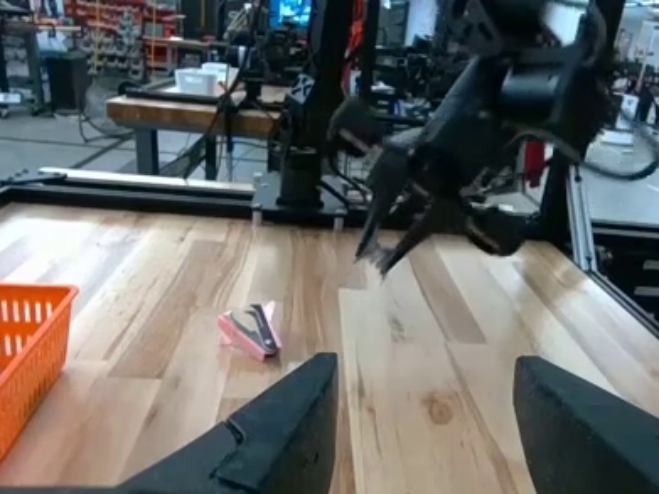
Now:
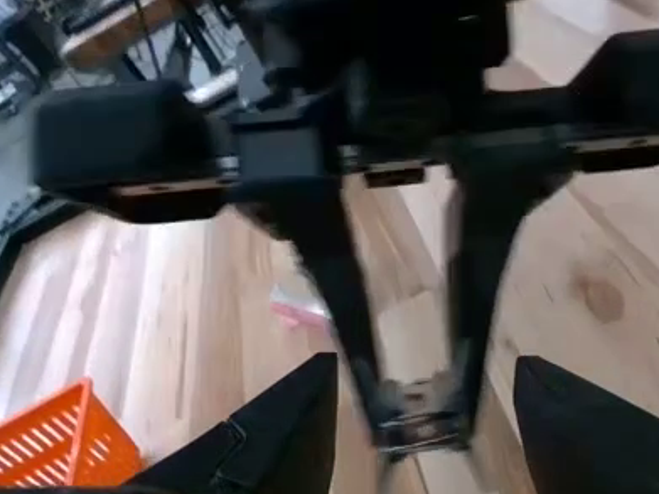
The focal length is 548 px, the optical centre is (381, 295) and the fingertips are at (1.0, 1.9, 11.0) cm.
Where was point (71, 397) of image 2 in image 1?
[53, 293]
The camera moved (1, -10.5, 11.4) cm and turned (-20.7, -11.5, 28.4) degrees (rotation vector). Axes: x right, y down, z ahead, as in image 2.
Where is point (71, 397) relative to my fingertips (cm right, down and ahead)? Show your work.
Same point in image 1: (53, 293)
Lens distortion: small
Corrected for the turn = (53, 293) rotated by (20.7, 11.5, -28.4) degrees = (169, 228)
Parallax in y = 228 - 397 = -169 px
Pixels from centre = 228 - 295 = -67 px
Depth = (focal length × move down - pixels from centre × move ahead) / parallax = (548 × (-10.5) - (-67) × 11.4) / (-169) = (-5754 - (-763.8)) / (-169) = -4990.2 / (-169) = 29.5 cm
Right of the camera ≈ -16.9 cm
Down from the camera ≈ 5.5 cm
Offset = (right, down, depth) - fingertips = (-16.9, 5.5, 29.5) - (1.0, 1.9, 11.0) = (-17.9, 3.6, 18.5) cm
If I closed now, would that point be between the fingertips? no
